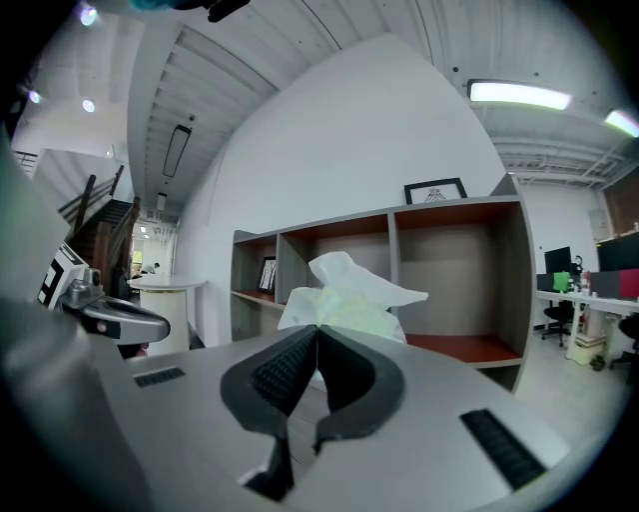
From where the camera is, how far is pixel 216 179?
4.624 ft

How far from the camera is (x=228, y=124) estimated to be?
1372 mm

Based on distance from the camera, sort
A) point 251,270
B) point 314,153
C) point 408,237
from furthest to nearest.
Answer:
point 251,270, point 314,153, point 408,237

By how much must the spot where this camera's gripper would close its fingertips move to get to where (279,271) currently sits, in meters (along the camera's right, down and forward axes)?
(-0.108, -0.002, 0.309)

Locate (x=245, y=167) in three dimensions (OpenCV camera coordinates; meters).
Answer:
(-0.555, -0.639, 0.965)

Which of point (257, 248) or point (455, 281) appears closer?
point (455, 281)

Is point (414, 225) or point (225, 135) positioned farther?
point (225, 135)

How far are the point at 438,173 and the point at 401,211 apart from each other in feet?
0.735

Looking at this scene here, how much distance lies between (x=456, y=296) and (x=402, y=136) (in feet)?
1.582

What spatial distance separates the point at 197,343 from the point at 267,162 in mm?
1843

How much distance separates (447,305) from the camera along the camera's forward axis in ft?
0.907

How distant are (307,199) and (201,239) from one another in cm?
150.5

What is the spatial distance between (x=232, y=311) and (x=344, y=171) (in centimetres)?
70.4

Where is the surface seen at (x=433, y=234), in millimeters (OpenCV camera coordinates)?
(277, -46, 313)

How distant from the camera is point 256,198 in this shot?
785 millimetres

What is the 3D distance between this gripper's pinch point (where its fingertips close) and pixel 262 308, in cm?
62.0

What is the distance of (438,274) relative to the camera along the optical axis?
0.298 m

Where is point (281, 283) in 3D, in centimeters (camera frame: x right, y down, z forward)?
(-11.0, 8.6, 41.8)

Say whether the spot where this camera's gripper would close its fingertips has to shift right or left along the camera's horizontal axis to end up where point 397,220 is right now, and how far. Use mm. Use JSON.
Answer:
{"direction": "right", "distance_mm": 173}

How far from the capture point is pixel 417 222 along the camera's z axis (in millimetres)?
294

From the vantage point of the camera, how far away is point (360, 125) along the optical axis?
1.501 ft

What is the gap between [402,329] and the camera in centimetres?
32.5

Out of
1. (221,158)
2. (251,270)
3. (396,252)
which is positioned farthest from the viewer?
(221,158)

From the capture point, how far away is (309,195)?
0.556 meters

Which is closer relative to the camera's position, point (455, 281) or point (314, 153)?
point (455, 281)

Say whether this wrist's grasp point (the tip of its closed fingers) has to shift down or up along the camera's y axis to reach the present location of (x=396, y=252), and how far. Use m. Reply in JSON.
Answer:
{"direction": "up", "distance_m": 0.055}

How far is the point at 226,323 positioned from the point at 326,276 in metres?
1.055
